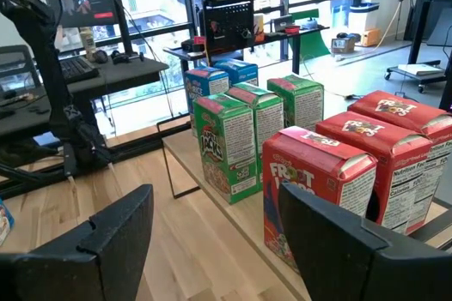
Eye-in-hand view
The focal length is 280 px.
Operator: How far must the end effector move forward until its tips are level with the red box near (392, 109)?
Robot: Still 14.2cm.
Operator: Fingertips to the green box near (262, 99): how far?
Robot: The gap is 22.7cm.
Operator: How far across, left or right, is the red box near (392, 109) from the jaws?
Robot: My estimate is 16.2cm right.
